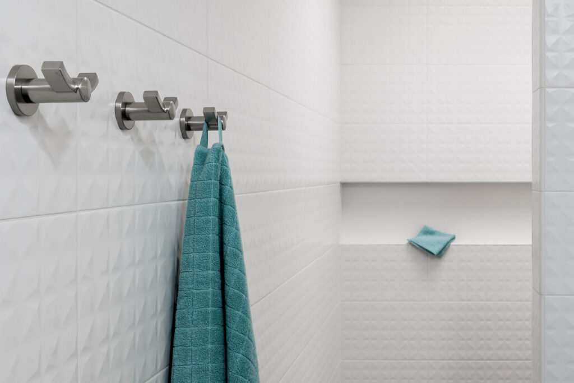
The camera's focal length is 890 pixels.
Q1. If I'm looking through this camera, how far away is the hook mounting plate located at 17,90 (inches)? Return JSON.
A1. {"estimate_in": 34.4}

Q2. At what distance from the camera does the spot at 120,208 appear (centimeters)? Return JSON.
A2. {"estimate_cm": 100.6}

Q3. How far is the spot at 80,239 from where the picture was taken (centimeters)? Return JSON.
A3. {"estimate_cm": 94.7}

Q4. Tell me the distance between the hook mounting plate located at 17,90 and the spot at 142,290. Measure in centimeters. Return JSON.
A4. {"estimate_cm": 29.1}

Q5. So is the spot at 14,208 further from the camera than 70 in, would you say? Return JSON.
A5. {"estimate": false}

